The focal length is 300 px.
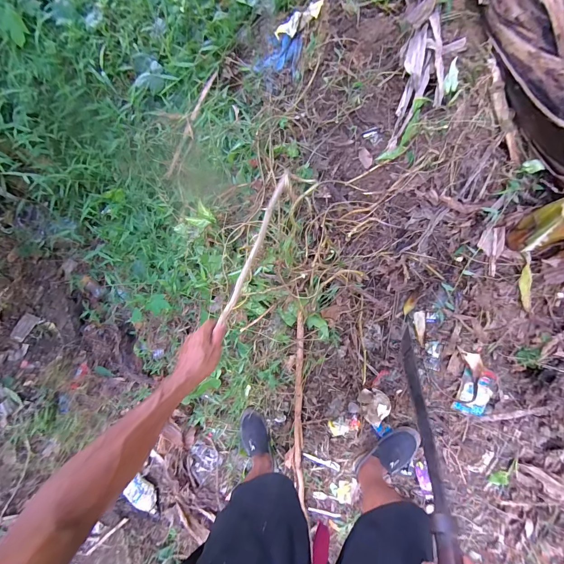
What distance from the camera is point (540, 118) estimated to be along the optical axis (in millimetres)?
707

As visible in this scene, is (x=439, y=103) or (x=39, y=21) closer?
(x=439, y=103)

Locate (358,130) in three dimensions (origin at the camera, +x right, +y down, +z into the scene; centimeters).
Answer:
(24.5, -48.7, 97.3)

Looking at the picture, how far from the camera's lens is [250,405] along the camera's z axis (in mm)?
1166

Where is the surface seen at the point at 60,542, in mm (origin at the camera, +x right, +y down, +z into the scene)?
(-211, 250, 290)

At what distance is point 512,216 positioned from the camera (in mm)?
794

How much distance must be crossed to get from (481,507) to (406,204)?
3.347 feet

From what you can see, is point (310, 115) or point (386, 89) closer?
point (386, 89)

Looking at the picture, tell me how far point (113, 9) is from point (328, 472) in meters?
1.891

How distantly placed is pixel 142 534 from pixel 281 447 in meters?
0.664

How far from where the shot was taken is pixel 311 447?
1.133 meters

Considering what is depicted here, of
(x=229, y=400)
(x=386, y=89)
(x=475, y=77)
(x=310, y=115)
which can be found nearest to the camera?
(x=475, y=77)

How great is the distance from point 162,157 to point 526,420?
1.563 metres

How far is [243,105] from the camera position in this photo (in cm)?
106.4

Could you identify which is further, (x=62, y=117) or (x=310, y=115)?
(x=62, y=117)

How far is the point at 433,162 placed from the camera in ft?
2.784

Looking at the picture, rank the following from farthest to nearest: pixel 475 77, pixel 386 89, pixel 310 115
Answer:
pixel 310 115, pixel 386 89, pixel 475 77

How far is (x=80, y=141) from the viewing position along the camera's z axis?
122.3cm

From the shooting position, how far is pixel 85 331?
4.403 feet

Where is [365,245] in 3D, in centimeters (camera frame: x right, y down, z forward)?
(26.5, -11.7, 96.2)

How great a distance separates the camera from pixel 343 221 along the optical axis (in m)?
0.999

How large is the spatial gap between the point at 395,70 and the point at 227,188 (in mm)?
634

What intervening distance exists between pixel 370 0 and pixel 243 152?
61.2 cm
